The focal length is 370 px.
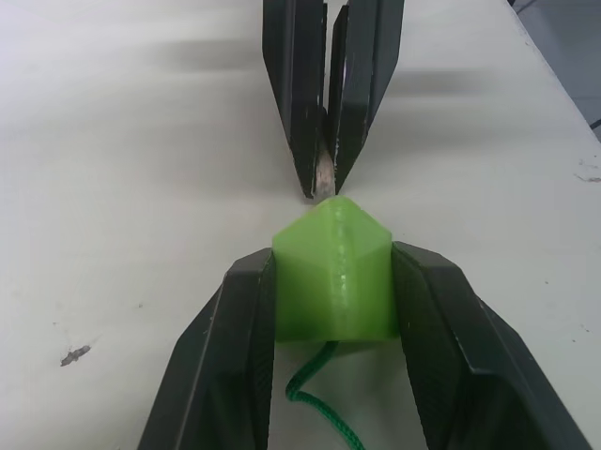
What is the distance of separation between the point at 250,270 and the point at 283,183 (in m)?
0.04

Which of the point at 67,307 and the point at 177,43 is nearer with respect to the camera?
the point at 67,307

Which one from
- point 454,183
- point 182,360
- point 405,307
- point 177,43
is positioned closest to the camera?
point 182,360

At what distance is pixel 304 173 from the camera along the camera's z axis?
0.10m

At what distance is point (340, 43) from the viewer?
93 millimetres

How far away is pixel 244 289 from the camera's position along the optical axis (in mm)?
72

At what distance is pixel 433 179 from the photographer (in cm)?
11.1

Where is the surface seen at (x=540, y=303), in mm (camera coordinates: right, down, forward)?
(61, 20, 92)

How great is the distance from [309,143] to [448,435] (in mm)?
70

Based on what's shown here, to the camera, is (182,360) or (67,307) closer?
(182,360)

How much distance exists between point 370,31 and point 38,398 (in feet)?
0.38

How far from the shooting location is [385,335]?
8.4cm

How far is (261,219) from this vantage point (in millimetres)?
105

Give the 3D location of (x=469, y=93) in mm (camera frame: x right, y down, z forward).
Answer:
(59, -46, 129)

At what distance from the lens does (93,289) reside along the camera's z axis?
0.315 feet

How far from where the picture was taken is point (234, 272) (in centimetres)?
7.7

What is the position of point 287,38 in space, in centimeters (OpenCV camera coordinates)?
(-0.3, -4.5, 8.9)

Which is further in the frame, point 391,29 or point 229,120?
point 229,120

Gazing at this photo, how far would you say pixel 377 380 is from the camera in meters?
0.08

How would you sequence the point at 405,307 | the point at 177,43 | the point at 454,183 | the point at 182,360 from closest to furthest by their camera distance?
the point at 182,360 < the point at 405,307 < the point at 454,183 < the point at 177,43

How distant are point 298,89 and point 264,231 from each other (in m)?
0.04

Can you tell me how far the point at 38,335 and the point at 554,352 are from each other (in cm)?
12.5
